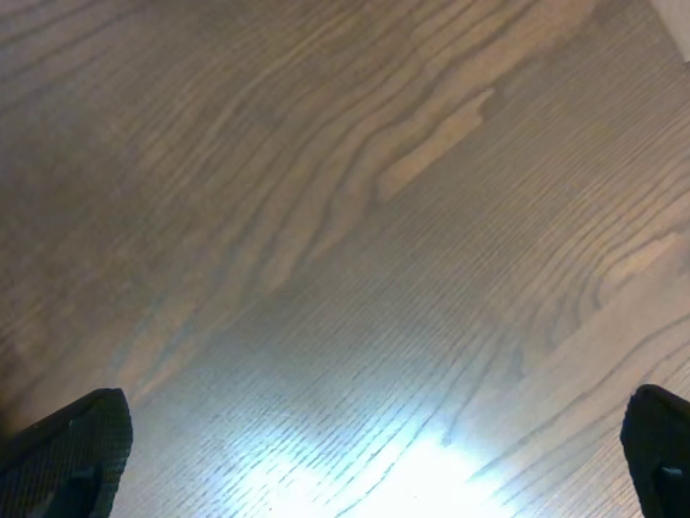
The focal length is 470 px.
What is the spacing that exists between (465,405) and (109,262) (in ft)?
0.913

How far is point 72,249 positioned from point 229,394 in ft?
0.470

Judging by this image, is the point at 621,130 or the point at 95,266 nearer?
the point at 95,266

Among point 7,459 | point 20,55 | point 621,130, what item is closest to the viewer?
point 7,459

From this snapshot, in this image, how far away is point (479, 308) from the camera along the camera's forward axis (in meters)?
0.357

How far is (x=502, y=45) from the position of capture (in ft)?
1.135

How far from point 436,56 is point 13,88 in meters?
0.283

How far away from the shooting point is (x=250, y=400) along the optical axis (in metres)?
0.341

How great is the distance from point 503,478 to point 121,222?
347 mm

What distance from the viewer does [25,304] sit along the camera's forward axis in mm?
320

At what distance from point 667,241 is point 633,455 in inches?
14.50

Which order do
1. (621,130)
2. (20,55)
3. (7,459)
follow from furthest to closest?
(621,130), (20,55), (7,459)

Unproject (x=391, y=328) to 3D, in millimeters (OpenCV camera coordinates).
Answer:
(36, 52, 350)

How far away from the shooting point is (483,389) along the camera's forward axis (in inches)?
14.24

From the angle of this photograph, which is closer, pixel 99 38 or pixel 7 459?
pixel 7 459

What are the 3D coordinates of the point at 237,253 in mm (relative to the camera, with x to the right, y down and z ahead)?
(-74, -4, 333)

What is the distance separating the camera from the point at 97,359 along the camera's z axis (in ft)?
1.072

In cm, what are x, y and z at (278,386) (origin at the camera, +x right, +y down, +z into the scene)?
(-4.8, 9.2, 34.2)

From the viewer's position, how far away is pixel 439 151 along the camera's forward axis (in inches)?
13.60

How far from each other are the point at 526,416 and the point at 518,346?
0.194 ft

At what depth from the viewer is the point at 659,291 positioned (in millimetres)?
375

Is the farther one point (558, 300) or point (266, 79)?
point (558, 300)

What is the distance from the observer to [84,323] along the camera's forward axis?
1.064ft
